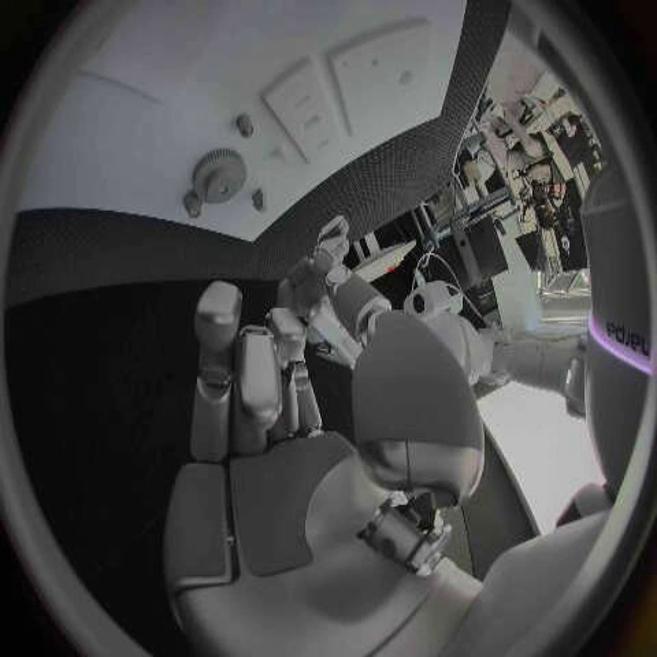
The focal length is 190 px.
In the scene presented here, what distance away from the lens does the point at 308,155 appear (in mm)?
198

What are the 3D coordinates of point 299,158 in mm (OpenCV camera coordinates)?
(-32, -178, 201)

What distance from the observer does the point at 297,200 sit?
0.950 ft

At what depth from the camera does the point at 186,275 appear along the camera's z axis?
0.953ft

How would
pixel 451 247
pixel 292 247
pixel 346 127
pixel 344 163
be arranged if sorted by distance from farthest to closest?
1. pixel 451 247
2. pixel 292 247
3. pixel 344 163
4. pixel 346 127

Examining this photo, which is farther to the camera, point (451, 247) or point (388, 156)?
point (451, 247)

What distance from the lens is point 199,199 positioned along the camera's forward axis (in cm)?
16.0

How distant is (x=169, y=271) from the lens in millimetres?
248

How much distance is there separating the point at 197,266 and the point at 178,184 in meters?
0.186

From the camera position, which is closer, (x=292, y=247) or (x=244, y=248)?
(x=244, y=248)

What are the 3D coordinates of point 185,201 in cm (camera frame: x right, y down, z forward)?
(-15.8, -11.5, 15.6)

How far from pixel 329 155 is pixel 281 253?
0.276 metres

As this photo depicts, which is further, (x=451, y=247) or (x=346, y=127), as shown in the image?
(x=451, y=247)

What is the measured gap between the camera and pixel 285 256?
1.632ft

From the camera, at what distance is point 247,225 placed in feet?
0.912

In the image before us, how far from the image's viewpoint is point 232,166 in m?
0.150

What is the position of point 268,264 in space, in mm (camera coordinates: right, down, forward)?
(-152, -141, 489)

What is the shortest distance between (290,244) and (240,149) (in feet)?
0.968

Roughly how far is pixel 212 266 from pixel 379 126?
14.04 inches

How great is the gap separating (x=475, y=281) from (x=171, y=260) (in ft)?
4.524

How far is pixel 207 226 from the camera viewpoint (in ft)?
0.729

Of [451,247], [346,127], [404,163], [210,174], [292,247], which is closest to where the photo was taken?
[210,174]

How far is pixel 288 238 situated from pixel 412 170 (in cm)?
31.7
